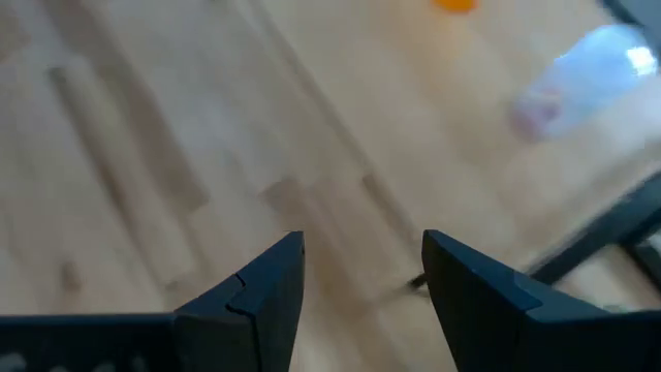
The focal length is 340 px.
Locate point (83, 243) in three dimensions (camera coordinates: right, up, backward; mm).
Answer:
(-250, -55, -327)

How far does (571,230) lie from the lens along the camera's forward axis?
7.58 inches

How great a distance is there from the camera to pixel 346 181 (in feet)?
1.135

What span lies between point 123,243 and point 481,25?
363mm

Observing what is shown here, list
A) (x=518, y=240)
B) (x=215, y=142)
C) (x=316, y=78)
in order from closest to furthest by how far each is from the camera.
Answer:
(x=518, y=240), (x=316, y=78), (x=215, y=142)

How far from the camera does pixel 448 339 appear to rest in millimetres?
89

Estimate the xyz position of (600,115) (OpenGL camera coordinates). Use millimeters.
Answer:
(164, 45, -209)

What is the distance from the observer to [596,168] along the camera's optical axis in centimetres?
20.0

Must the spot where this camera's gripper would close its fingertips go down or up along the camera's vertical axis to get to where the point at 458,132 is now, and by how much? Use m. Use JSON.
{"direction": "up", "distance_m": 0.052}

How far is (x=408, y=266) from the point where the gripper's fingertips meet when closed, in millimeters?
234

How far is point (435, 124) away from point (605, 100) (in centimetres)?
11.1

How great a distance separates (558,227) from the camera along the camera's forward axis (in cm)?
19.2

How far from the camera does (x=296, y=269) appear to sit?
8.9 centimetres

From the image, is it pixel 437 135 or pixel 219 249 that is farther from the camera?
pixel 219 249

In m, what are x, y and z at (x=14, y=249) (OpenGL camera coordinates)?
(-0.315, -0.061, -0.325)

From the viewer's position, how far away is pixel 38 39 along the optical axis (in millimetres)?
377

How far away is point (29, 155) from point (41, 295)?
14.4 cm

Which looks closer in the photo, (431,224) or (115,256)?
(431,224)

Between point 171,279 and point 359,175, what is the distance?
0.210 meters

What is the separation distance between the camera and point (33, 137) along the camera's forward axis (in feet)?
1.151

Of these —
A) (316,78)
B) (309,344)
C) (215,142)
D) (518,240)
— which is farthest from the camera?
(215,142)

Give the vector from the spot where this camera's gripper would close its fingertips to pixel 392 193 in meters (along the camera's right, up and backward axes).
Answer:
(0.021, 0.015, -0.087)

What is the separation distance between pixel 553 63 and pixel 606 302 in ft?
0.817

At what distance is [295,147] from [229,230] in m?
0.108

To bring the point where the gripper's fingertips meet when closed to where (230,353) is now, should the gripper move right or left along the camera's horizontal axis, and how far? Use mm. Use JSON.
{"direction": "left", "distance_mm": 26}

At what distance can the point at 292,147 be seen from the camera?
0.353m

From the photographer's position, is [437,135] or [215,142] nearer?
[437,135]
